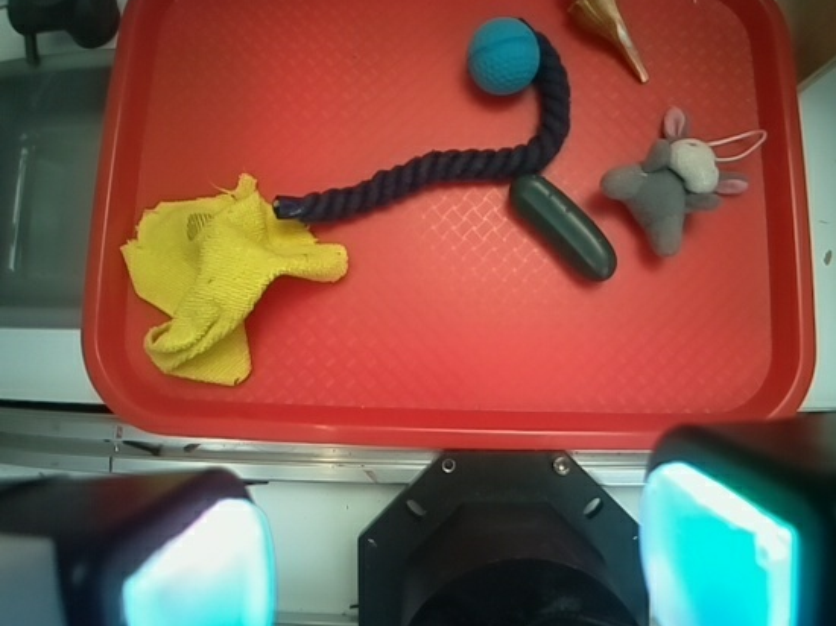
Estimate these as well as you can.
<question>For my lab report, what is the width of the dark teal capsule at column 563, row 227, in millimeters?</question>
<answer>Approximately 24 millimeters.</answer>
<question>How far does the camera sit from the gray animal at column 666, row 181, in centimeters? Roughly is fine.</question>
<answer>It's roughly 26 centimeters from the lens.</answer>
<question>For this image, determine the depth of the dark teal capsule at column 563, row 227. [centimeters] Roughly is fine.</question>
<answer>The depth is 27 centimeters.</answer>
